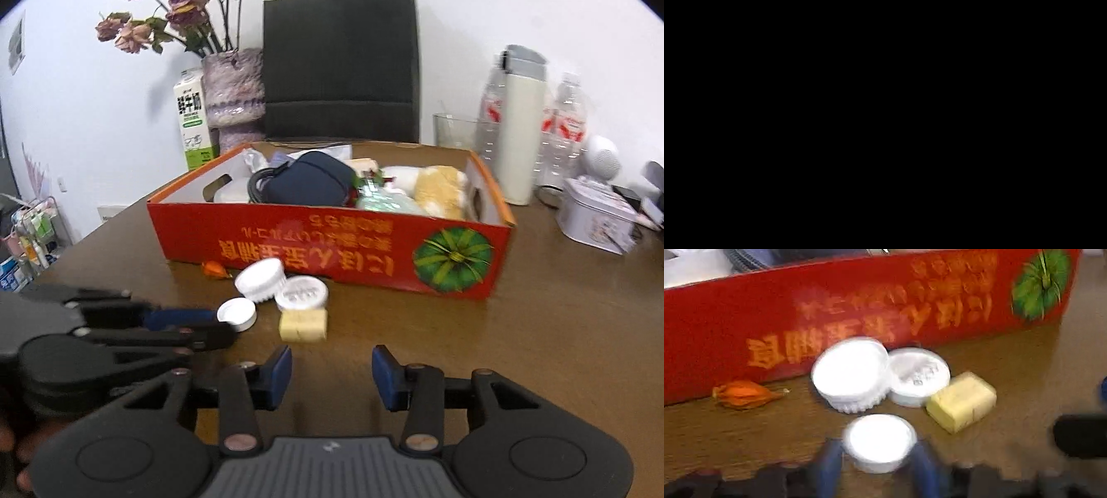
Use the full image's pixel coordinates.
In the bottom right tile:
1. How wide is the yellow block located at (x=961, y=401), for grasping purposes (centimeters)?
Roughly 2.4 centimeters.
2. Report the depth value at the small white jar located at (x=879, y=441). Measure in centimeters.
Roughly 16.8 centimeters.
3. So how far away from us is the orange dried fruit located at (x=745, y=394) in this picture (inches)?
Roughly 7.5 inches.
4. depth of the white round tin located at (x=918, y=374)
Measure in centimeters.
Roughly 20.8 centimeters.
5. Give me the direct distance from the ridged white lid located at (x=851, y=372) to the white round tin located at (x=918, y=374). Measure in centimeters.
Roughly 3.8 centimeters.
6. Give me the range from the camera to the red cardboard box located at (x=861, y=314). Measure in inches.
Roughly 8.1 inches.
